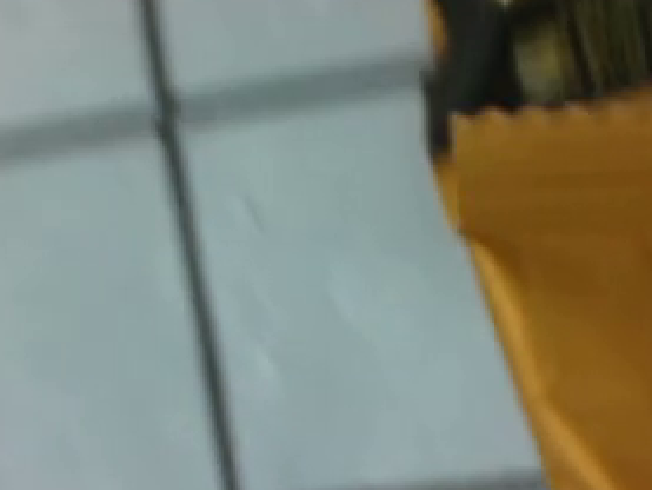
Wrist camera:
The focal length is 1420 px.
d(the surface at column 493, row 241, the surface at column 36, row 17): 8.4cm.
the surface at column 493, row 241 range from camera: 11.6cm.
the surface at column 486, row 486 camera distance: 17.5cm.
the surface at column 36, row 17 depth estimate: 17.8cm.
